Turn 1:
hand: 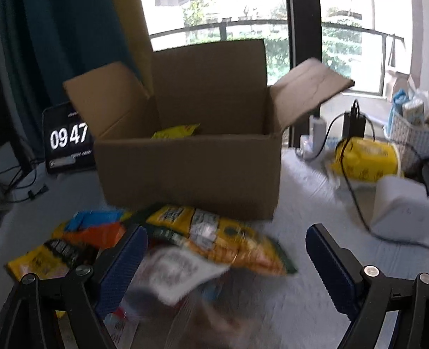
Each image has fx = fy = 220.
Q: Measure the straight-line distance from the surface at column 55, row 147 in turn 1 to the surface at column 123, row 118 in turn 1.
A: Roughly 10 inches.
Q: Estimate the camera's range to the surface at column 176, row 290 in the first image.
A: Roughly 5 inches.
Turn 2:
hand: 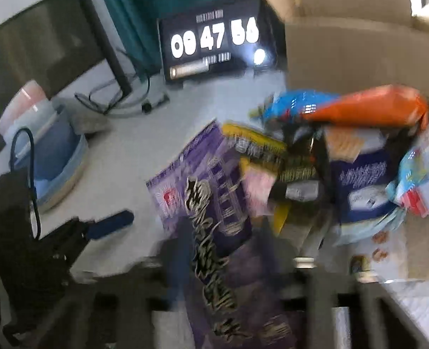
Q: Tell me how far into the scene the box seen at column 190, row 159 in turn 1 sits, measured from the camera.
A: Roughly 10 inches.
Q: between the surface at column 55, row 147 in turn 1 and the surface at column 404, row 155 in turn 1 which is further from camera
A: The surface at column 55, row 147 in turn 1.
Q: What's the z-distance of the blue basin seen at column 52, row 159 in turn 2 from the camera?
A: Roughly 12 inches.
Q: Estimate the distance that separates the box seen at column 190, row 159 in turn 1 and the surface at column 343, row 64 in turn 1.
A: Roughly 80 inches.
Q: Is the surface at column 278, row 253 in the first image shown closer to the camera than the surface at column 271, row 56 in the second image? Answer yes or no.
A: Yes.
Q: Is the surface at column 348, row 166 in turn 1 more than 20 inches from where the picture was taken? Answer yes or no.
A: No.
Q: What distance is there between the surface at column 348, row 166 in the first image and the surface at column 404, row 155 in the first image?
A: Roughly 5 inches.
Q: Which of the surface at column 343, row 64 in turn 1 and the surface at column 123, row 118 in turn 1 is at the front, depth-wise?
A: The surface at column 123, row 118 in turn 1.
